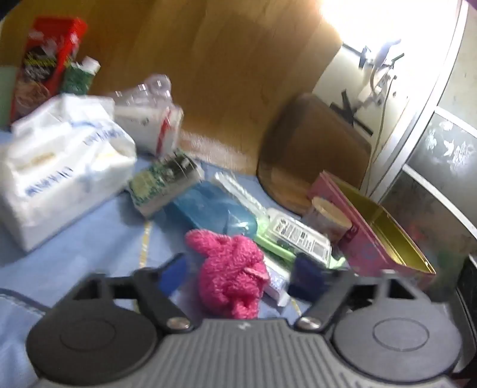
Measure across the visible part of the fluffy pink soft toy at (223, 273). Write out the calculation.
Real span ~ 4.9 cm
Opposite edges: (198, 280), (264, 263)
Span in pixels = sqrt((264 - 198)**2 + (280 - 263)**2) = 68 px
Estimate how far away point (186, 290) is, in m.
0.166
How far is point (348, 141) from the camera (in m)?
0.538
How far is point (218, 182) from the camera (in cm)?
23.4
